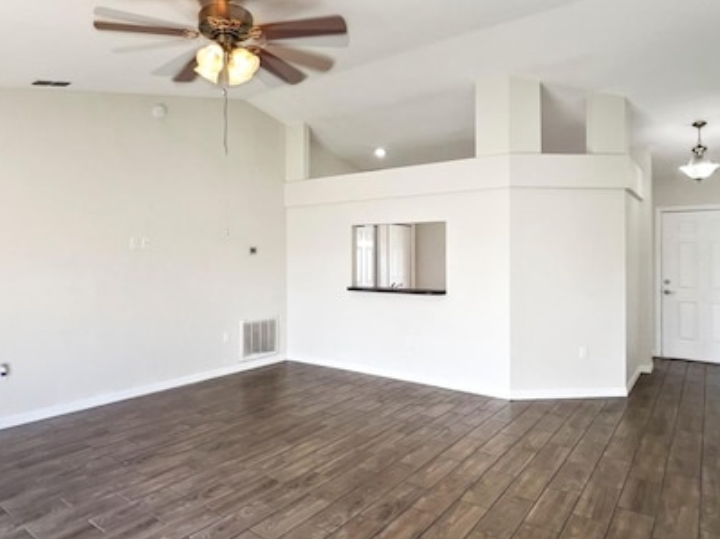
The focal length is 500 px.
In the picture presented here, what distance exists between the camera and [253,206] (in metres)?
6.13

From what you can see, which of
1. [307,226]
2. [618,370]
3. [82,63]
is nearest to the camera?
[82,63]

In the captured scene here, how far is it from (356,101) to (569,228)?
2.63 metres

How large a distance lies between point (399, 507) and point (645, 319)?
15.9 feet

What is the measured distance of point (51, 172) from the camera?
4113 mm

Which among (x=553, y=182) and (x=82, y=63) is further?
(x=553, y=182)

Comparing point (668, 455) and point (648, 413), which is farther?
point (648, 413)

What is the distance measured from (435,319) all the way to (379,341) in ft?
2.53

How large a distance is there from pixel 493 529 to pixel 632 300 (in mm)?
3739

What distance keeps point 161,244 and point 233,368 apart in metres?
1.76

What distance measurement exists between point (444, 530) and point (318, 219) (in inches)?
167

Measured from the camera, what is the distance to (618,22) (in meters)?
4.00

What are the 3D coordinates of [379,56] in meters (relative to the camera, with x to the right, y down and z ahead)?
(0.15, -1.95, 4.56)

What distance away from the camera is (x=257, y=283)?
20.5 ft

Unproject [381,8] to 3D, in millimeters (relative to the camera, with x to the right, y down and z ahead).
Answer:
(131, -1805, 3424)

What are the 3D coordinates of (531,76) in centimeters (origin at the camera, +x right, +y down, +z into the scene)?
(159, -186, 499)

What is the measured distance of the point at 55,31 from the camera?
115 inches

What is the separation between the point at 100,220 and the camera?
4.51 m

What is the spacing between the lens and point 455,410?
4.80 m

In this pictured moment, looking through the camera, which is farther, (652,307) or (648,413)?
(652,307)

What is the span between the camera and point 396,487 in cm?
325

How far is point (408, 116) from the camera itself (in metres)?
6.05

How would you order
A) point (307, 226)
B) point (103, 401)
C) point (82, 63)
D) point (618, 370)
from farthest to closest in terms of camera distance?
point (307, 226)
point (618, 370)
point (103, 401)
point (82, 63)
